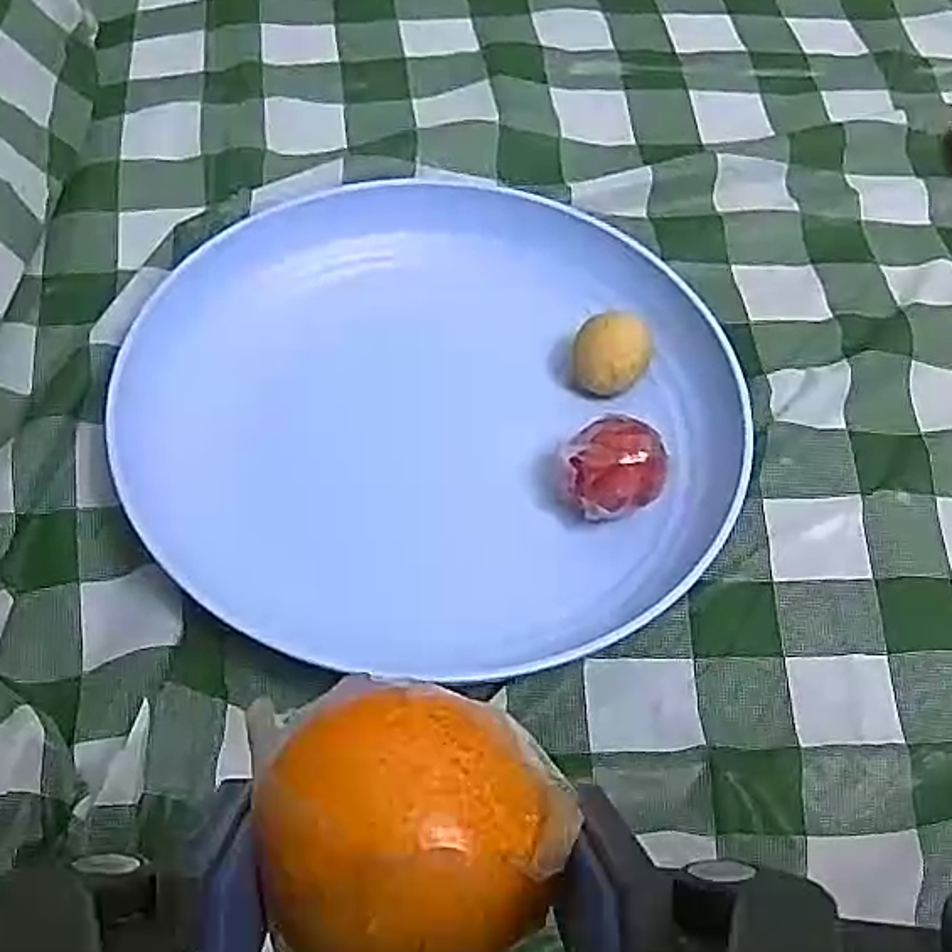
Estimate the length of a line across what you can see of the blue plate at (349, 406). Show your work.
Real size ~ 20.1 cm
Opposite edges: (107, 401), (752, 458)
Apparent size = sqrt((752 - 107)**2 + (458 - 401)**2) = 648 px
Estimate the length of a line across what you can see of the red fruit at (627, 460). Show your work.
Real size ~ 3.3 cm
Opposite edges: (564, 486), (664, 446)
Apparent size = sqrt((664 - 564)**2 + (486 - 446)**2) = 108 px
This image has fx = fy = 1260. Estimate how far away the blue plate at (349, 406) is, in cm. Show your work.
Depth = focal length * real size / apparent size = 1260 * 20.1 / 648 = 39.1 cm
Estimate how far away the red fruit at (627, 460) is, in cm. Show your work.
Depth = focal length * real size / apparent size = 1260 * 3.3 / 108 = 38.5 cm
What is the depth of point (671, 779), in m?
0.341
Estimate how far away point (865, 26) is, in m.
0.548
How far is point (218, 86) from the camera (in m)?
0.508
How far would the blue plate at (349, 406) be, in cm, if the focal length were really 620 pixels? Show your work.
Depth = focal length * real size / apparent size = 620 * 20.1 / 648 = 19.2 cm
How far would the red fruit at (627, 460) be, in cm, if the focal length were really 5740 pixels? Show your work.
Depth = focal length * real size / apparent size = 5740 * 3.3 / 108 = 175.4 cm
